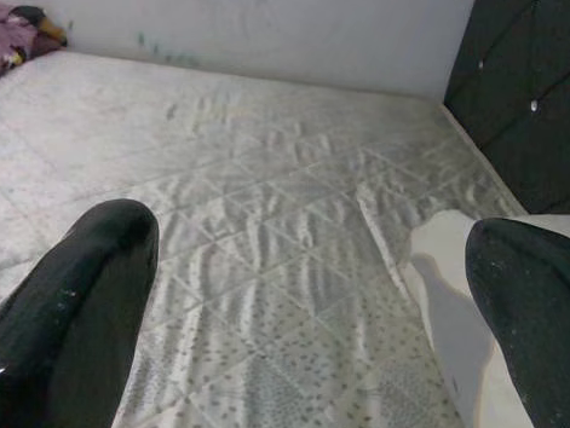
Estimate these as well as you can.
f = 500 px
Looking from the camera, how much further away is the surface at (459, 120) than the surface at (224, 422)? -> around 74.3 cm
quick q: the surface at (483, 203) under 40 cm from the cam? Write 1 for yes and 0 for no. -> 0
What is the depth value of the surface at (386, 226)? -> around 83.6 cm
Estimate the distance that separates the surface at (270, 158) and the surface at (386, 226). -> around 27.3 cm
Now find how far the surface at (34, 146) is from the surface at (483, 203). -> around 84.0 cm
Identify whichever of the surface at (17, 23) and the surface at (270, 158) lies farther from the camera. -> the surface at (17, 23)
